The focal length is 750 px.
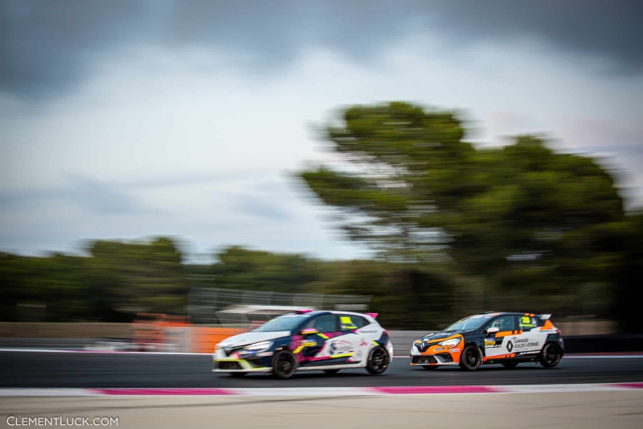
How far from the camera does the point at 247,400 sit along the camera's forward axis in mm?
10281

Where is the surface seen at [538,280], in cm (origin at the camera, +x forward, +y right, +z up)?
(3584, 1046, -317)

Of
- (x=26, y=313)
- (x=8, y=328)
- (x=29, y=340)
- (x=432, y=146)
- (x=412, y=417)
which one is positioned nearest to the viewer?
(x=412, y=417)

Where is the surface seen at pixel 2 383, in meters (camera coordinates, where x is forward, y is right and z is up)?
(12.05, -5.17, -2.73)

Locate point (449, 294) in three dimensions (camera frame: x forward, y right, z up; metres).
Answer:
(36.78, 6.33, -3.93)

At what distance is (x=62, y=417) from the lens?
8.12m

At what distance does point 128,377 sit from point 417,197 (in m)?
22.7

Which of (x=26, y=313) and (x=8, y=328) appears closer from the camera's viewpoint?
(x=8, y=328)

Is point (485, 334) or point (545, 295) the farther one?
point (545, 295)

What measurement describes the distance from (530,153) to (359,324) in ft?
77.2

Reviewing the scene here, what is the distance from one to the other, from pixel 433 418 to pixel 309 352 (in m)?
5.91

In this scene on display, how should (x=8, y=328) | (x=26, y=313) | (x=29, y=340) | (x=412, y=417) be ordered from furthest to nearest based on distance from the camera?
(x=26, y=313), (x=8, y=328), (x=29, y=340), (x=412, y=417)

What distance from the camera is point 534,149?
3691cm

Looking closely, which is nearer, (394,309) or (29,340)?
(394,309)

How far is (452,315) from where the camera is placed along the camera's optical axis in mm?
37094

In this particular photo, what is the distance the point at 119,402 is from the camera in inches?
381

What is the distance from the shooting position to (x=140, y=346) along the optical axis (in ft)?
90.7

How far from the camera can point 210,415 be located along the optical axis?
28.7 ft

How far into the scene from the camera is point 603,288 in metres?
40.2

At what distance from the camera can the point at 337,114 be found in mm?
37000

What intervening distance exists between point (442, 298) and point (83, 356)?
19570 millimetres

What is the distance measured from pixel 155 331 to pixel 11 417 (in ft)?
69.1

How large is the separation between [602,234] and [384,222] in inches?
428
